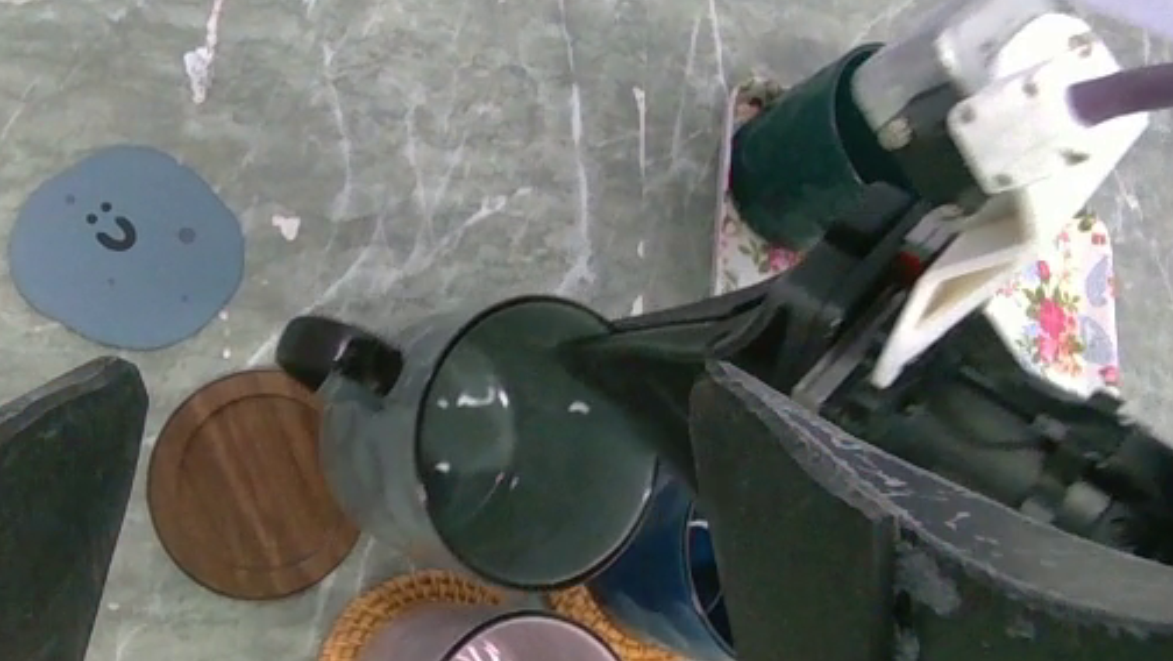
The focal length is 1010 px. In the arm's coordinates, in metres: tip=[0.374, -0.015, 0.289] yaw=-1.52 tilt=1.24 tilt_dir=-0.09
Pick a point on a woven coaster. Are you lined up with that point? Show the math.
Woven coaster: at (382, 599)
Spot straight below the gripper: (151, 506)
Error right in the image ≈ 0.095 m
Error up in the image ≈ -0.033 m
Image right, in the arm's axes = (cos(yaw), sin(yaw)) = (cos(-1.52), sin(-1.52)) = (0.051, -0.999)
Image up, in the arm's axes = (-sin(yaw), cos(yaw)) = (0.999, 0.051)
Move = error right · image right + error up · image up = 0.095 · (0.051, -0.999) + (-0.033) · (0.999, 0.051) = (-0.028, -0.097) m
New position = tip + move = (0.374, -0.015) + (-0.028, -0.097) = (0.346, -0.112) m
Distance to move = √((-0.028)² + (-0.097)²) = 0.101 m
Lined up (within 0.02 m)? 0.101 ≥ 0.02, so no
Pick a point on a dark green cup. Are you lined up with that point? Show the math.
Dark green cup: at (806, 157)
Spot straight below the gripper: (151, 506)
Error right in the image ≈ 0.274 m
Error up in the image ≈ 0.169 m
Image right, in the arm's axes = (cos(yaw), sin(yaw)) = (cos(-1.52), sin(-1.52)) = (0.051, -0.999)
Image up, in the arm's axes = (-sin(yaw), cos(yaw)) = (0.999, 0.051)
Move = error right · image right + error up · image up = 0.274 · (0.051, -0.999) + 0.169 · (0.999, 0.051) = (0.183, -0.265) m
New position = tip + move = (0.374, -0.015) + (0.183, -0.265) = (0.557, -0.280) m
Distance to move = √(0.183² + (-0.265)²) = 0.322 m
Lined up (within 0.02 m)? 0.322 ≥ 0.02, so no
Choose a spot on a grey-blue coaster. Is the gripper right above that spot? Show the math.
Grey-blue coaster: at (129, 233)
Spot straight below the gripper: (151, 506)
Error right in the image ≈ -0.022 m
Error up in the image ≈ 0.106 m
Image right, in the arm's axes = (cos(yaw), sin(yaw)) = (cos(-1.52), sin(-1.52)) = (0.051, -0.999)
Image up, in the arm's axes = (-sin(yaw), cos(yaw)) = (0.999, 0.051)
Move = error right · image right + error up · image up = -0.022 · (0.051, -0.999) + 0.106 · (0.999, 0.051) = (0.105, 0.027) m
New position = tip + move = (0.374, -0.015) + (0.105, 0.027) = (0.479, 0.012) m
Distance to move = √(0.105² + 0.027²) = 0.108 m
Lined up (within 0.02 m)? 0.108 ≥ 0.02, so no
